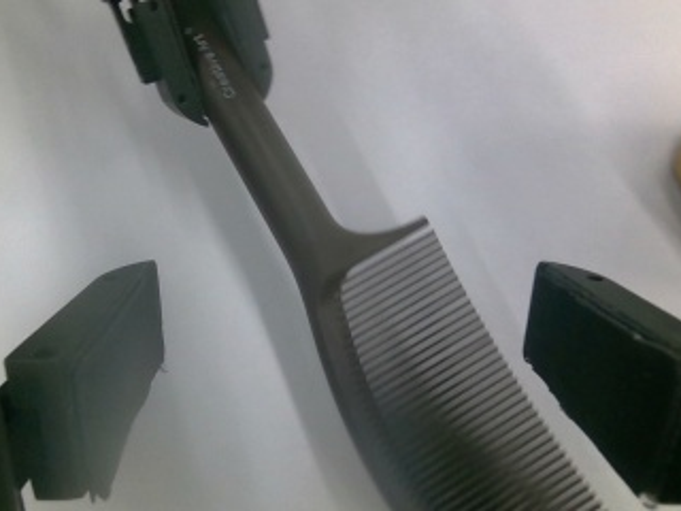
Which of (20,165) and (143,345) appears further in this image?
(20,165)

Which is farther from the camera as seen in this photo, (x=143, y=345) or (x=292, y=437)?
(x=292, y=437)

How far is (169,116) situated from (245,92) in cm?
9.2

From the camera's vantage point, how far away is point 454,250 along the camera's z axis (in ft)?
0.67

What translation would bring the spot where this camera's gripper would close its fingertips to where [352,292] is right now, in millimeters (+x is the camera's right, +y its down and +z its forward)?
(4, 5, 23)

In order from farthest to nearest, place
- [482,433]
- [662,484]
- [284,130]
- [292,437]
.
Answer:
[284,130]
[292,437]
[482,433]
[662,484]

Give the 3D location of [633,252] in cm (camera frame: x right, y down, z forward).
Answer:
(12.4, -0.1, 20.7)

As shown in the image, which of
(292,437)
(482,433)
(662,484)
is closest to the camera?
(662,484)

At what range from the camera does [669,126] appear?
22.8 cm

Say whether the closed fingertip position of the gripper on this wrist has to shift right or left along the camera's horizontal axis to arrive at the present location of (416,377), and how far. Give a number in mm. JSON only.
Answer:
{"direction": "right", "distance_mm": 22}

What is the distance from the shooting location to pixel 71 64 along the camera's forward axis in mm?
225

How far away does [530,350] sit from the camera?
103mm

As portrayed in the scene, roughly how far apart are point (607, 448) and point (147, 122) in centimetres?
21.5

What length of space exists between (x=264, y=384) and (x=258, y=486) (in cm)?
3.7

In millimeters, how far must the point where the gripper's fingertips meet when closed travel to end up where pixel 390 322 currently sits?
30

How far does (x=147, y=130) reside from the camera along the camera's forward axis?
0.702 ft

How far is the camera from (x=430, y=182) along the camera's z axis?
21.3cm

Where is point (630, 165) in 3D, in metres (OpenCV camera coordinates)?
(0.131, -0.041, 0.220)

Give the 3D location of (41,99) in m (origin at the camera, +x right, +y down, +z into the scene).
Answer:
(-0.149, -0.078, 0.218)

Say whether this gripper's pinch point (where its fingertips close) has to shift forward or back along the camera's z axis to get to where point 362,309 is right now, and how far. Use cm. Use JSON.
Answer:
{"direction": "forward", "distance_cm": 2.2}

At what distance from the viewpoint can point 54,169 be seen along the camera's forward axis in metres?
0.20

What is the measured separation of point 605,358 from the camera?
0.08 m

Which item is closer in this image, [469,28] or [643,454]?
[643,454]

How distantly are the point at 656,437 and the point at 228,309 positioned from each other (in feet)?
0.49

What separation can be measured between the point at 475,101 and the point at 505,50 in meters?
0.04

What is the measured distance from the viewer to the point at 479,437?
127 mm

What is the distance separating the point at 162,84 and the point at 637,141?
0.21 meters
